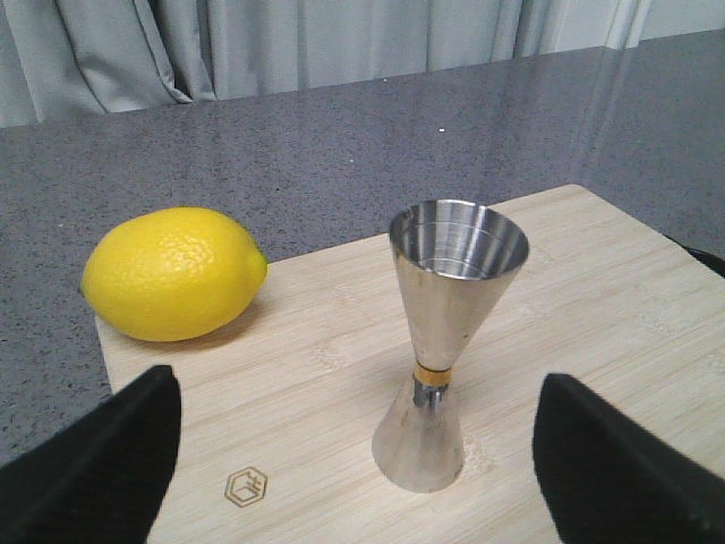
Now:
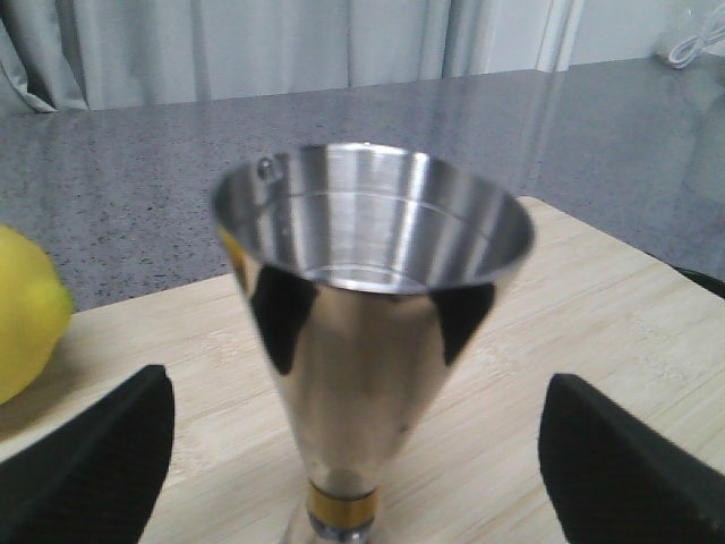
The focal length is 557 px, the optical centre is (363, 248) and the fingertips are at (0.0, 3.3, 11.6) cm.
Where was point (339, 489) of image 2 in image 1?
[432, 365]
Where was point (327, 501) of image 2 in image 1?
[425, 372]
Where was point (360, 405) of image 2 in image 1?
[447, 322]
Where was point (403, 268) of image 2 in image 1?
[470, 261]
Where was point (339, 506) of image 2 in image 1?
[431, 374]
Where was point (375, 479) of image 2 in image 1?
[450, 362]
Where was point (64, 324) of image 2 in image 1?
[263, 278]
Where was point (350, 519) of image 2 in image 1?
[436, 382]
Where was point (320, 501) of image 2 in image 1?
[421, 371]
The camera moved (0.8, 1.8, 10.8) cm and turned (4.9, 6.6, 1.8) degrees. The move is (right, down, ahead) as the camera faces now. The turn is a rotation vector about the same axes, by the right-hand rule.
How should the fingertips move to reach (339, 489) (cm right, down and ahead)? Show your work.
In image 1: (432, 365)
Lens distortion: small
Corrected for the turn = (432, 365) rotated by (-4.9, -6.6, -1.8) degrees = (373, 413)
Shift in y = 413 - 489 = -76 px
Pixels from centre = 413 - 248 = 165 px
Depth = (focal length × move down - pixels from centre × move ahead) / shift = (557 × 1.8 - 165 × 10.8) / (-76) = (1002.6 - 1782) / (-76) = -779.4 / (-76) = 10.3 cm
Right of the camera = (x - centre x) × depth / focal length = (339 - 363) × 10.3 / 557 = -0.4 cm
Down from the camera = (y - centre y) × depth / focal length = (489 - 248) × 10.3 / 557 = 4.5 cm
From the fingertips = (right, down, depth) - fingertips = (-0.4, 4.5, 10.3) - (0.0, 3.3, 11.6) = (-0.4, 1.2, -1.3) cm
Would the fingertips close on that exact spot? yes
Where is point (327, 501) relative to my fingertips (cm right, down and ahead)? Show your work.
In image 1: (425, 372)
Lens distortion: small
Corrected for the turn = (425, 372) rotated by (-4.9, -6.6, -1.8) degrees = (366, 421)
Shift in y = 421 - 501 = -80 px
Pixels from centre = 421 - 248 = 173 px
Depth = (focal length × move down - pixels from centre × move ahead) / shift = (557 × 1.8 - 173 × 10.8) / (-80) = (1002.6 - 1868.4) / (-80) = -865.8 / (-80) = 10.8 cm
Right of the camera = (x - centre x) × depth / focal length = (327 - 363) × 10.8 / 557 = -0.7 cm
Down from the camera = (y - centre y) × depth / focal length = (501 - 248) × 10.8 / 557 = 4.9 cm
From the fingertips = (right, down, depth) - fingertips = (-0.7, 4.9, 10.8) - (0.0, 3.3, 11.6) = (-0.7, 1.6, -0.8) cm
Would the fingertips close on that exact spot? maybe
